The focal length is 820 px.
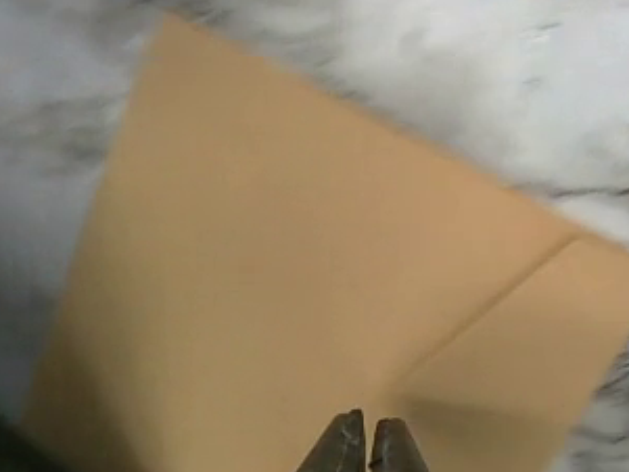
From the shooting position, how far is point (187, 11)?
169 mm

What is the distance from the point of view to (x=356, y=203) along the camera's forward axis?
0.16 metres

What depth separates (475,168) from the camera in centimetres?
15.5

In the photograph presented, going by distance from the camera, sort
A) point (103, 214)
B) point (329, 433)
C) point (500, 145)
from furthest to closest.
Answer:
1. point (103, 214)
2. point (500, 145)
3. point (329, 433)

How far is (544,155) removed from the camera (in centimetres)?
15.1

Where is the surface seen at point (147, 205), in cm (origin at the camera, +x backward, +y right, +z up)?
(-17.7, -3.4, 0.6)

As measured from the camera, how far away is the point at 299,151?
6.49 inches

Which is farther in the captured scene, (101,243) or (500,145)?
(101,243)

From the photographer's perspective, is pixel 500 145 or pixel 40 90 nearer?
pixel 500 145

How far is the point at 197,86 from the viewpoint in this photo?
170mm

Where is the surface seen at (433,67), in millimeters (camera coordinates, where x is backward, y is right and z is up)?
(-155, 22, 31)

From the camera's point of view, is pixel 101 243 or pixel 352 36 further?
pixel 101 243

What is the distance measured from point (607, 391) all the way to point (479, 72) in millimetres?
66

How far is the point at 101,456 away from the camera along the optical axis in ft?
0.62

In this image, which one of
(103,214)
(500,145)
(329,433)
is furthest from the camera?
(103,214)

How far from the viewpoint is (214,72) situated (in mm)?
168

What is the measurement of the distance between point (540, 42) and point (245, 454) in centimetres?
10.4

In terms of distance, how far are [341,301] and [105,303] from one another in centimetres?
5.4

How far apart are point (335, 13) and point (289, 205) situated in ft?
0.12

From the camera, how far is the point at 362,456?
0.12 metres

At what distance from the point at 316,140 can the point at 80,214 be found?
5.6cm

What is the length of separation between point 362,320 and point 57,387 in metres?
0.07

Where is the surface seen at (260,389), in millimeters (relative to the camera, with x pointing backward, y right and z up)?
(-175, -11, -33)
